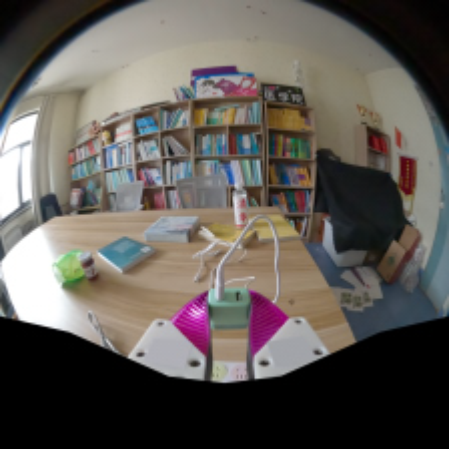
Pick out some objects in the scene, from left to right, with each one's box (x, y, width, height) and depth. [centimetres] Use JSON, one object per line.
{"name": "wooden bookshelf", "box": [68, 136, 36, 76], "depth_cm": 197.9}
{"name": "small brown bottle", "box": [78, 253, 20, 28], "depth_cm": 43.1}
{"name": "teal book", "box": [98, 237, 56, 36], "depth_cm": 59.8}
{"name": "gray mesh chair", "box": [116, 180, 28, 32], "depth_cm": 203.6}
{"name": "gray mesh chair", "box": [176, 174, 51, 34], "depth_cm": 156.1}
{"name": "white charging cable", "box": [192, 241, 55, 42], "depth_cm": 63.9}
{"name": "wooden bookshelf", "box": [265, 102, 52, 139], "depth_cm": 170.6}
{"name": "cardboard box", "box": [323, 216, 44, 51], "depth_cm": 149.6}

